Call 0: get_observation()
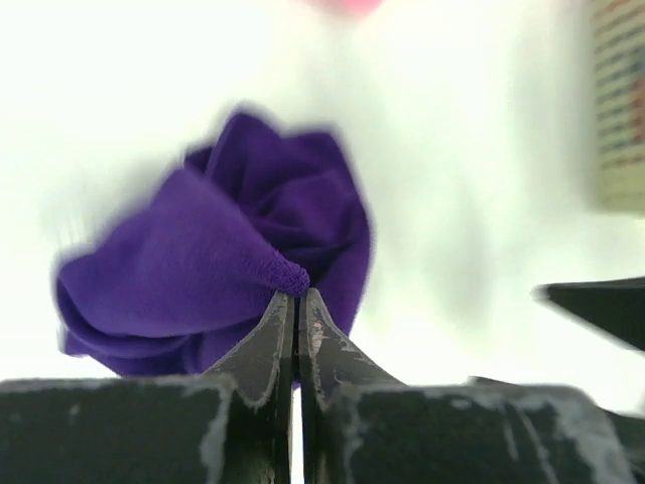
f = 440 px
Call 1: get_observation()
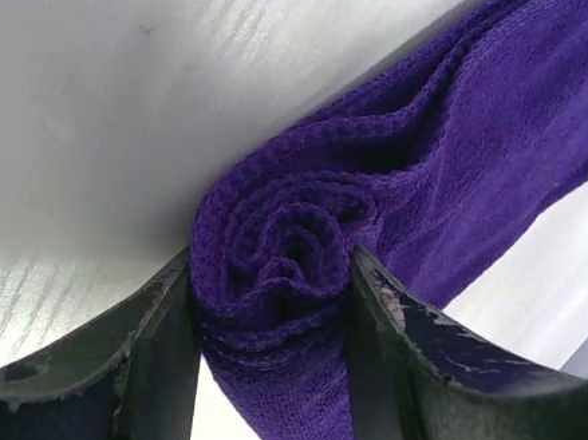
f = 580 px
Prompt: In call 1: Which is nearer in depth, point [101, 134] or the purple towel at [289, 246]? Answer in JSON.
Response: {"estimate": "point [101, 134]"}

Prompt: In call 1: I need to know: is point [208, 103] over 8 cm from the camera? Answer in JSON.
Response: {"estimate": true}

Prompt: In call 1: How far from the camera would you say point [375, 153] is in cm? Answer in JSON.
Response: {"estimate_cm": 16}

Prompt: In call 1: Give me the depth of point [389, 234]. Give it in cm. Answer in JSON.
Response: {"estimate_cm": 17}

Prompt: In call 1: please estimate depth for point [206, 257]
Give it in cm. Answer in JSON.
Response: {"estimate_cm": 13}

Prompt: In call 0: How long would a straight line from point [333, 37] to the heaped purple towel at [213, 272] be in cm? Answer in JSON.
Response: {"estimate_cm": 22}

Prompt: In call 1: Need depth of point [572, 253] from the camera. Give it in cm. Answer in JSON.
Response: {"estimate_cm": 41}

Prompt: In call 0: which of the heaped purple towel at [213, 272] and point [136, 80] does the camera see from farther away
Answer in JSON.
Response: {"estimate": "point [136, 80]"}

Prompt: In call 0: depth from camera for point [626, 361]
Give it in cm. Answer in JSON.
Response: {"estimate_cm": 43}

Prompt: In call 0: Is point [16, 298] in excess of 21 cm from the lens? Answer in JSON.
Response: {"estimate": true}

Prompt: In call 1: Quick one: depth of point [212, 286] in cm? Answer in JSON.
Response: {"estimate_cm": 13}

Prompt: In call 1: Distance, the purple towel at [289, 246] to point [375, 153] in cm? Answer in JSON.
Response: {"estimate_cm": 4}

